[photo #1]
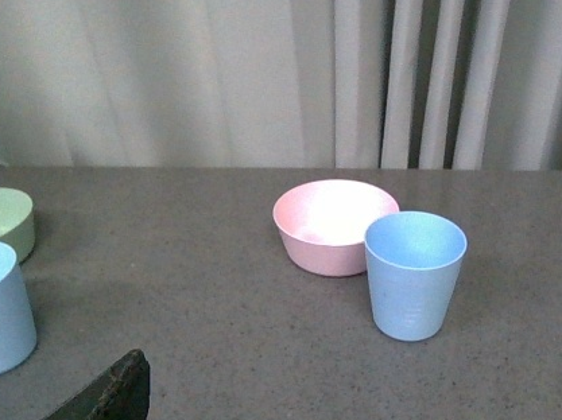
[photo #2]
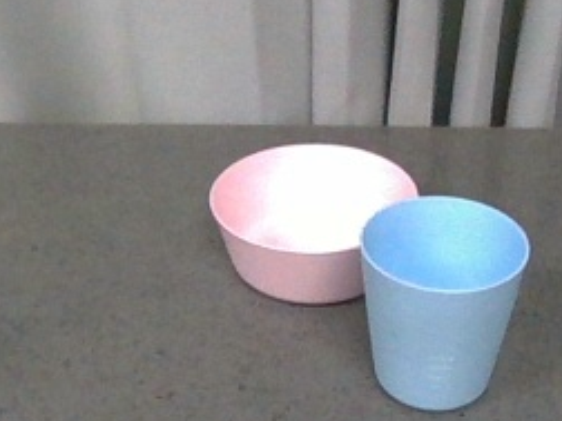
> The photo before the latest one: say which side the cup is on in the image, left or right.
right
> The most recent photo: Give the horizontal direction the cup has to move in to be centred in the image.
left
